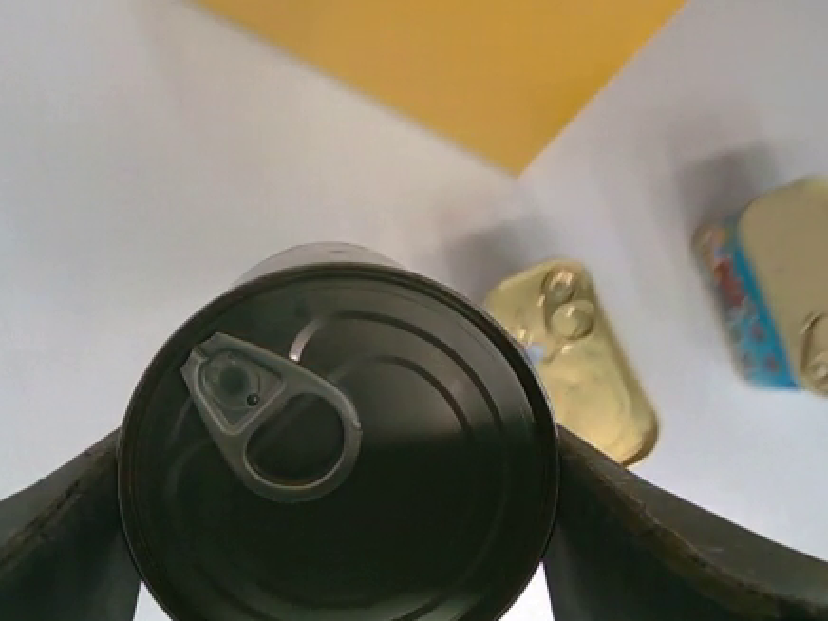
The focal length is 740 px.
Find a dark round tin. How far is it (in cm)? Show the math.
Position in the image: (352, 582)
Edge pixels: (120, 472), (557, 472)
Size in the image = 557 − 120 = 437 px
Actual size ≈ 7.3 cm
Depth = focal length × actual size / size in the image = 740 × 7.3 / 437 = 12.4 cm
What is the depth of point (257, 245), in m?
0.38
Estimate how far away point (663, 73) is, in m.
0.40
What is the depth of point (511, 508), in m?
0.12
